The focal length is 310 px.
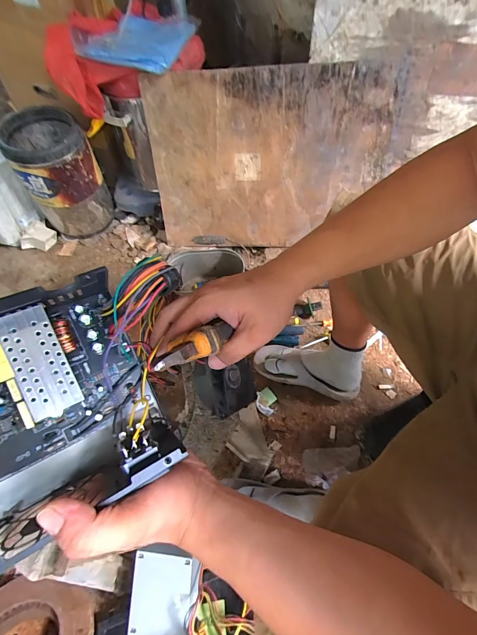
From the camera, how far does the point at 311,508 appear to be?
0.613 m

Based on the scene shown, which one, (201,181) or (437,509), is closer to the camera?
(437,509)

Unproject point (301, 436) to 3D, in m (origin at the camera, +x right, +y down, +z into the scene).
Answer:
(0.156, 0.290, 0.774)

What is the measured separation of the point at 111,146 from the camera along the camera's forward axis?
4.078 ft

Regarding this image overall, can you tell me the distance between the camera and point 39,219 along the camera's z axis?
120.3 cm

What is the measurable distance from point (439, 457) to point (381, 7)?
973mm

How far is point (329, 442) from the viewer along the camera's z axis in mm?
752

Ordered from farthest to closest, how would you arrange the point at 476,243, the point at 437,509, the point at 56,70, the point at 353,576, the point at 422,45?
the point at 56,70 → the point at 422,45 → the point at 476,243 → the point at 437,509 → the point at 353,576

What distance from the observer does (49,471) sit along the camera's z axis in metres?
0.256

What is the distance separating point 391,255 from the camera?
1.010 feet

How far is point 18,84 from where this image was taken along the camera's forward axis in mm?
1118

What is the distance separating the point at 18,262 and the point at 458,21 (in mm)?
1425

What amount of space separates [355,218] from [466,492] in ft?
0.931

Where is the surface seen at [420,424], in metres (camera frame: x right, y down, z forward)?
(0.222, 0.131, 0.382)

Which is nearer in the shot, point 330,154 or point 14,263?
point 330,154

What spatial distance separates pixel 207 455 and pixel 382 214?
1.191 ft

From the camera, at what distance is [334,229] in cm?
28.0

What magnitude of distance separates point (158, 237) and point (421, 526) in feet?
3.731

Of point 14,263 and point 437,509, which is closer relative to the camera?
point 437,509

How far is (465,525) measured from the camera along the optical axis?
280mm

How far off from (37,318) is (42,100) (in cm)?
138.1

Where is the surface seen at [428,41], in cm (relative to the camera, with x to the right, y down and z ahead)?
(45.1, -65.5, 71.9)

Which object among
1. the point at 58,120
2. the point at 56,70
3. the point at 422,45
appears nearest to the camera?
the point at 422,45
